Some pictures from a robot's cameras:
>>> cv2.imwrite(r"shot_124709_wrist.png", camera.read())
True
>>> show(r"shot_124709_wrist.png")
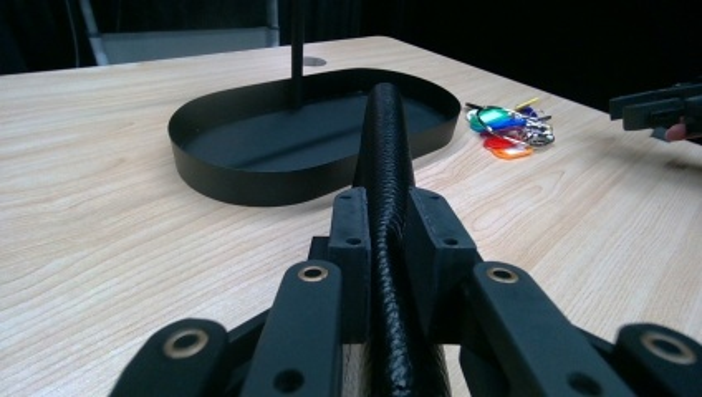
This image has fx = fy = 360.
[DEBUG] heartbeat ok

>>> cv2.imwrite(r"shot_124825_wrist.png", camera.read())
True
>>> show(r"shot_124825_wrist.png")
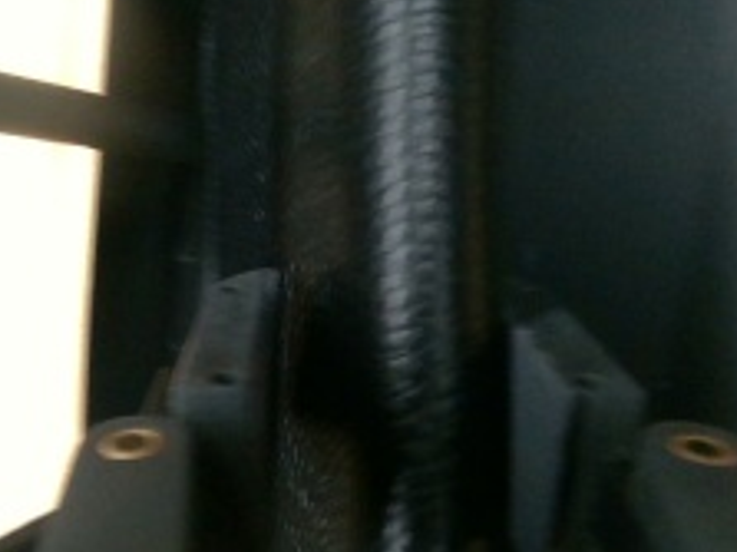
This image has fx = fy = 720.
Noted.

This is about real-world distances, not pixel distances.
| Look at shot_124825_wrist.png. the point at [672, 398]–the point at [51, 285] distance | 0.196 metres |
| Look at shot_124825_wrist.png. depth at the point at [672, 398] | 0.117 metres |
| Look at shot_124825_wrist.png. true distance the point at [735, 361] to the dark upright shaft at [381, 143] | 0.072 metres |
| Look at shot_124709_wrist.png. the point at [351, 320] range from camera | 0.079 metres |
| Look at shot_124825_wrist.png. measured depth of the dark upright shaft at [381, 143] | 0.096 metres |
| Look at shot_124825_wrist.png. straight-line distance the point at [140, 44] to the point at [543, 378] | 0.128 metres |
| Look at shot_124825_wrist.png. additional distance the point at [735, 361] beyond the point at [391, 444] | 0.033 metres |
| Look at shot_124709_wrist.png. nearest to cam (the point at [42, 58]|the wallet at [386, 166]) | the wallet at [386, 166] |
